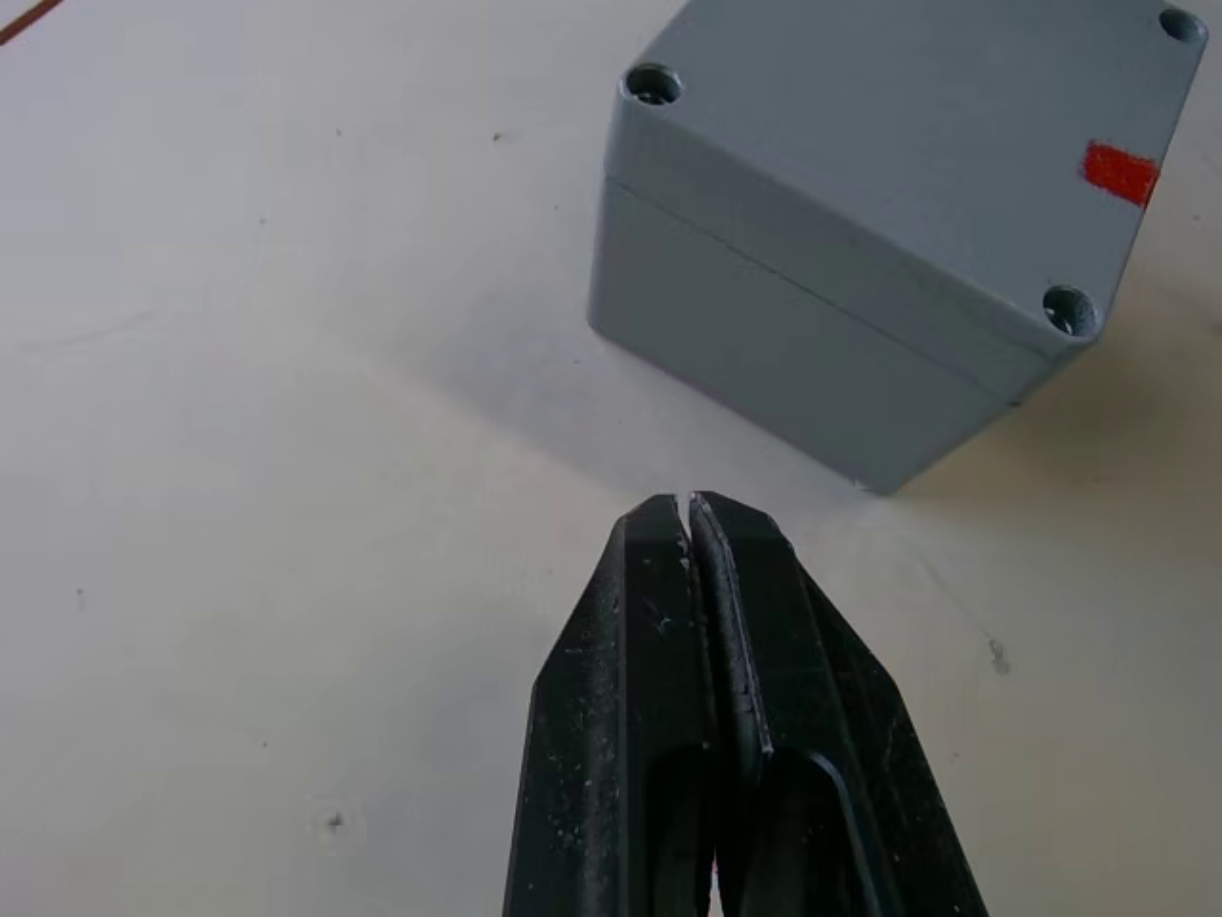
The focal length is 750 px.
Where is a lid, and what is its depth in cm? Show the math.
Pixel: (917, 153)
Endpoints: (653, 44), (1138, 220)
Span in pixels = √((1138 − 653)² + (220 − 44)²) = 516 px
Physical span ≈ 7.3 cm
Distance = focal length × physical span / span in pixels = 750 × 7.3 / 516 = 10.6 cm
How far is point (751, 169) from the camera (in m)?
0.100
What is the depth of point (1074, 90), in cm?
11.5
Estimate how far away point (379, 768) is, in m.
0.114
